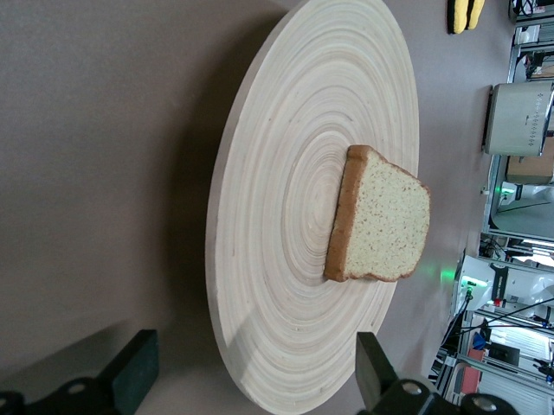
Please determine whether the surface at (361, 249) is closer to the camera than the surface at (247, 227). (Y/N) Answer: N
Which of the surface at (273, 315) or the surface at (344, 164) is the shorter distance from the camera? Answer: the surface at (273, 315)
Work out how far the surface at (105, 271) is from the camera's viewpoint. Answer: 14.5 cm
The surface at (251, 90) is less than 6.7 cm from camera, true? (Y/N) Answer: N
Depth estimate for the surface at (261, 351), please. Answer: 20.0 cm
What is the direct line distance between the surface at (247, 227) and the surface at (273, 315)? Answer: 7.4 cm
